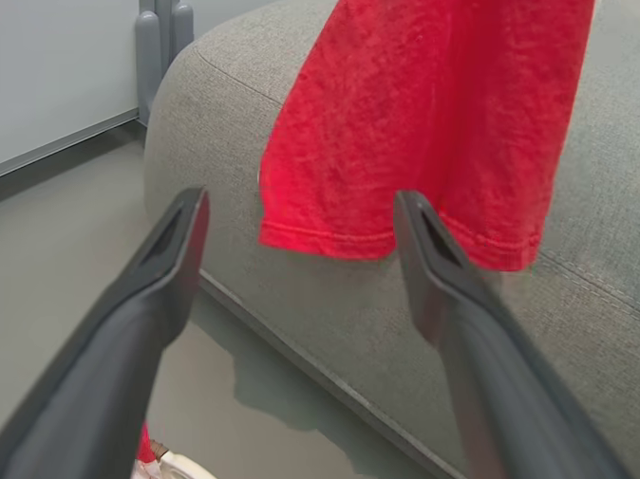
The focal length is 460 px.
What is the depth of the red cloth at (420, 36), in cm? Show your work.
Actual size ~ 14.5 cm
Edges: (334, 11), (576, 83)
Size in pixels = sqrt((576 - 334)**2 + (83 - 11)**2) = 252 px
Distance from the camera = focal length * actual size / size in pixels = 460 * 14.5 / 252 = 26.5 cm
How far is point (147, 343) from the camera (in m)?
0.07
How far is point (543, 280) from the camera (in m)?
0.29
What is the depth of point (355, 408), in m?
0.43
